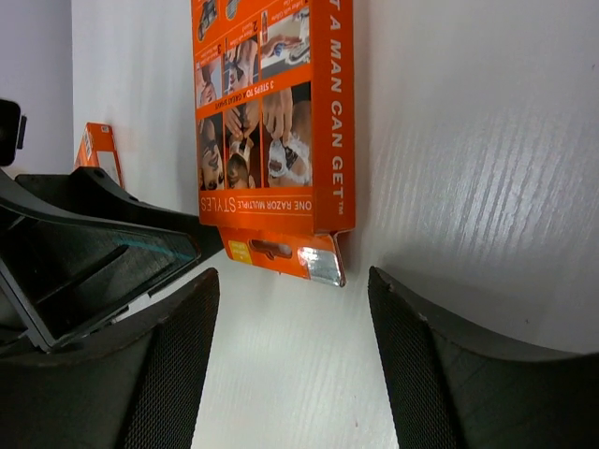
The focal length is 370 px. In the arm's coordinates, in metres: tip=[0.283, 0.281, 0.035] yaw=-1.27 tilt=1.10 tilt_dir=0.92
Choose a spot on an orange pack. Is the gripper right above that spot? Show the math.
Orange pack: at (273, 60)
Going straight down, the gripper lands at: (325, 270)
Gap right in the picture ≈ -0.011 m
Gap up in the picture ≈ 0.089 m
Picture right, in the arm's axes = (cos(yaw), sin(yaw)) = (cos(-1.27), sin(-1.27)) = (0.296, -0.955)
Picture up, in the arm's axes = (-sin(yaw), cos(yaw)) = (0.955, 0.296)
Move = gap right · picture right + gap up · picture up = -0.011 · (0.296, -0.955) + 0.089 · (0.955, 0.296) = (0.082, 0.037) m
New position = tip + move = (0.283, 0.281) + (0.082, 0.037) = (0.365, 0.318) m
Distance to move = √(0.082² + 0.037²) = 0.090 m
Lined up (within 0.02 m)? 0.090 ≥ 0.02, so no
